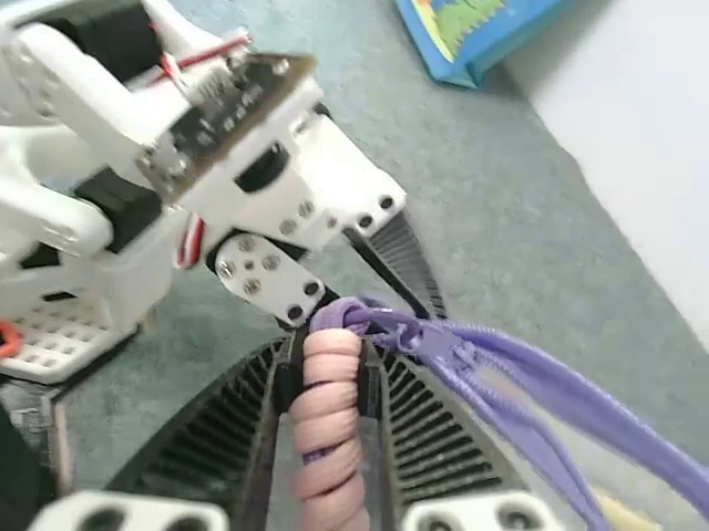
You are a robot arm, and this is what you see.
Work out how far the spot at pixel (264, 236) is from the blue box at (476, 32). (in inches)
21.1
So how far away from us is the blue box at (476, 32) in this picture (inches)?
23.6
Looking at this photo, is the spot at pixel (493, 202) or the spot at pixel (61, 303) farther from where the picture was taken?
spot at pixel (493, 202)
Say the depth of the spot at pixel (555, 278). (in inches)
19.2
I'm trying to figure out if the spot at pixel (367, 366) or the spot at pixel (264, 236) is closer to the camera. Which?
spot at pixel (367, 366)
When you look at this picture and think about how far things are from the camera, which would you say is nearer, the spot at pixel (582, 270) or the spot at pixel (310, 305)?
spot at pixel (310, 305)
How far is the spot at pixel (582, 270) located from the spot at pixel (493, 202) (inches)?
4.4
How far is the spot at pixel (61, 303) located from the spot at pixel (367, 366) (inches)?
9.9
